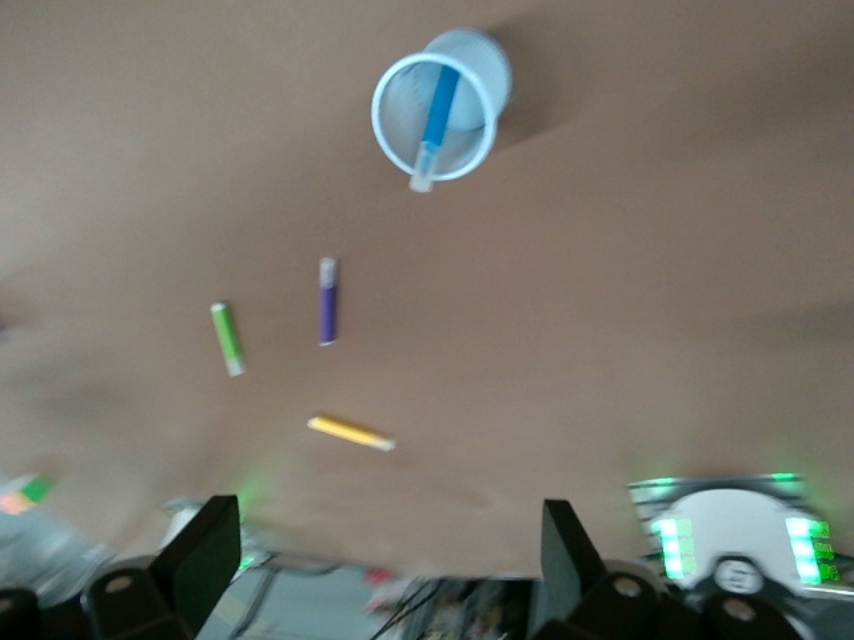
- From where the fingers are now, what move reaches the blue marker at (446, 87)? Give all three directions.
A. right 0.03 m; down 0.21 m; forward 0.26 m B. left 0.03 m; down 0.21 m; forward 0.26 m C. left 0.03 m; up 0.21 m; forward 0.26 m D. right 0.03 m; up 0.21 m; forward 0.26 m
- D. right 0.03 m; up 0.21 m; forward 0.26 m
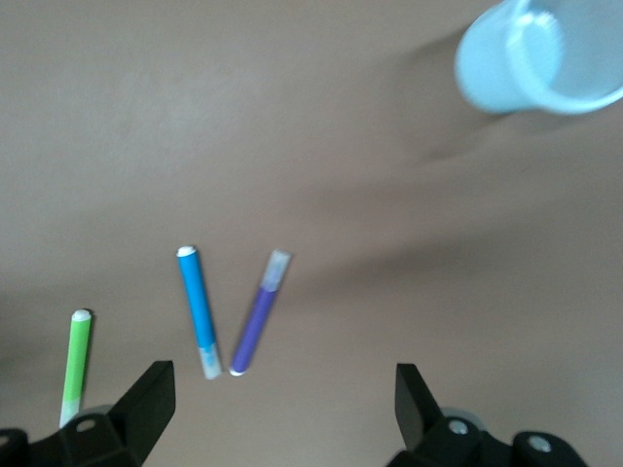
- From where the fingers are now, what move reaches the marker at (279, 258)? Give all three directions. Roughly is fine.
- Left 0.02 m; up 0.02 m; forward 0.18 m.
